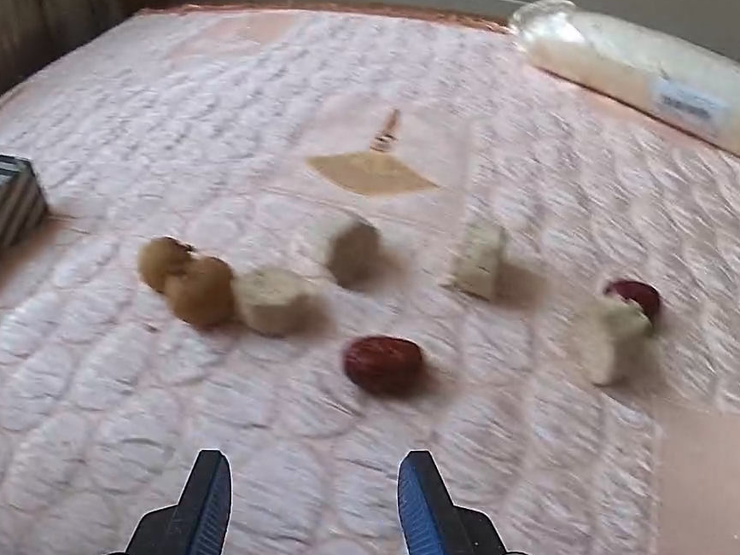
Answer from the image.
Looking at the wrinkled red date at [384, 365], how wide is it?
2.0 cm

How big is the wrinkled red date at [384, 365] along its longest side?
2.8 cm

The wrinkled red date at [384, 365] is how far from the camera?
17.7 cm

